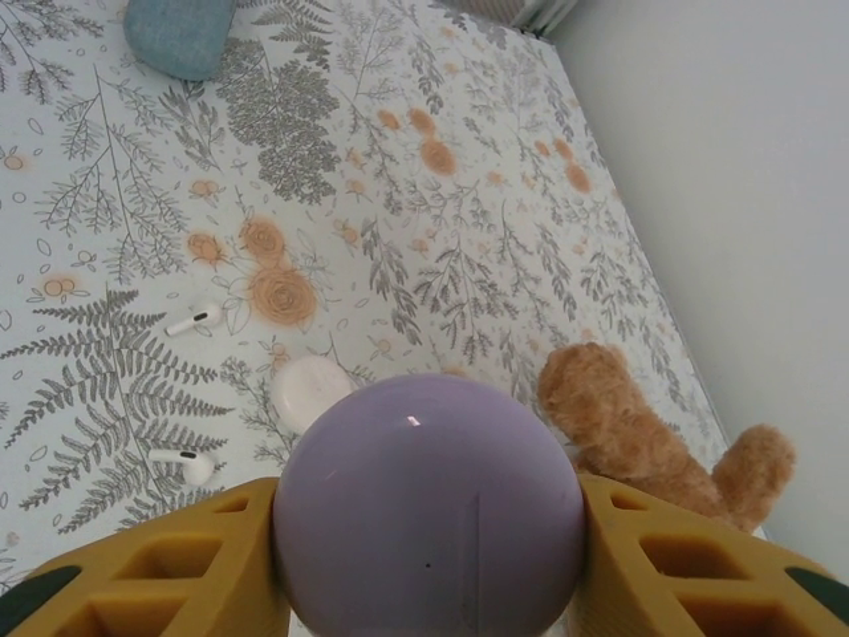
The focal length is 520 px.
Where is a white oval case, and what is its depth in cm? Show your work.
Pixel: (313, 390)
Endpoints: (279, 412), (335, 363)
Span in the image = √((335 - 279)² + (412 - 363)²) = 74 px
Actual span ≈ 4.5 cm
Distance from the camera = focal length · actual span / span in the image = 520 · 4.5 / 74 = 31.6 cm
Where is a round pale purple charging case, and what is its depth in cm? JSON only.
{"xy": [427, 506], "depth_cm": 7.4}
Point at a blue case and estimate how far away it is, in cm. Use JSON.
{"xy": [179, 35], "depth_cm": 34.5}
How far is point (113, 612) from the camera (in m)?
0.055
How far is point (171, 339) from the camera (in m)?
0.297
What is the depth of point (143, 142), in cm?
33.6
